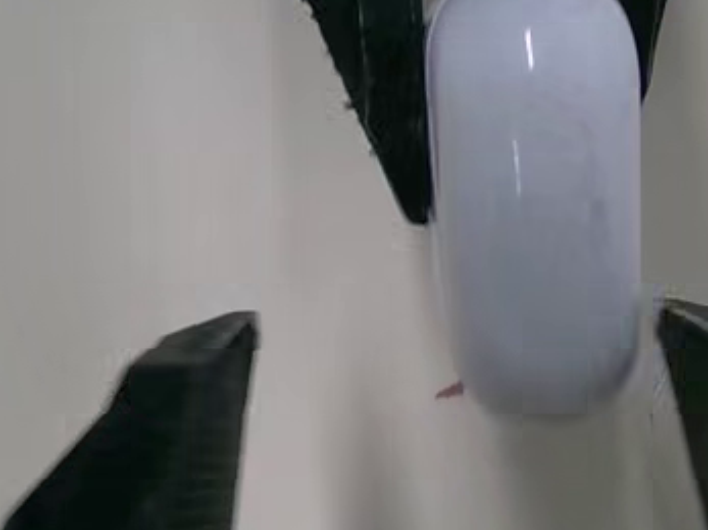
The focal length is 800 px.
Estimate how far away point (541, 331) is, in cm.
8.4
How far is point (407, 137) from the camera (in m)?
0.093
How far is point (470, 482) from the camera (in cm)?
16.2
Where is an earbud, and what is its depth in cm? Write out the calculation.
Position in the image: (535, 76)
Edge pixels: (436, 187), (640, 185)
Size in the image = √((640 - 436)² + (187 - 185)²) = 204 px
Actual size ≈ 2.2 cm
Distance = focal length · actual size / size in the image = 800 · 2.2 / 204 = 8.6 cm
